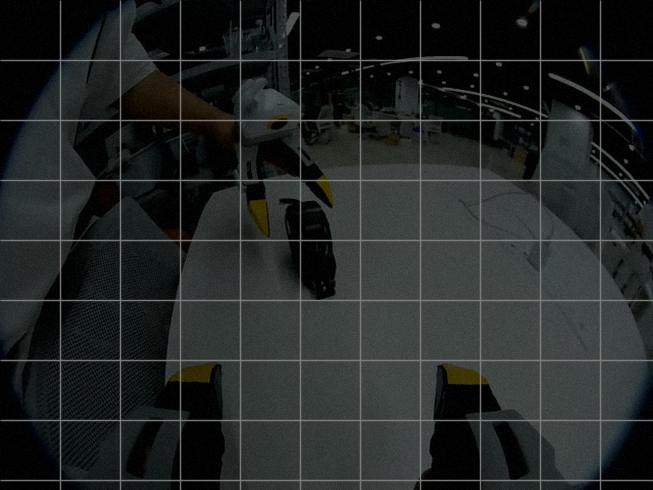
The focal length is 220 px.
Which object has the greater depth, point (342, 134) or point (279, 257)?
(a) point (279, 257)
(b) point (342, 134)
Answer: b
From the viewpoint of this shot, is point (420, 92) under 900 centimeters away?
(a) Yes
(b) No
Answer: a
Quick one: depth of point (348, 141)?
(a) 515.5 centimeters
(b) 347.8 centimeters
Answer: b
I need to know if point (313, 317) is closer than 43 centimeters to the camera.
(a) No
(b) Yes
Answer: b
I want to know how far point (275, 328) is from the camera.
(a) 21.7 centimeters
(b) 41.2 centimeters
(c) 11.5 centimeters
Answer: a
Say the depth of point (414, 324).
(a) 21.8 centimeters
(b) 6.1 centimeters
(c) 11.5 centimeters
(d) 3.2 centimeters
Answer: a
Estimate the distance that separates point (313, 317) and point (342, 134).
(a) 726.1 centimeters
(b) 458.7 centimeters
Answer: b
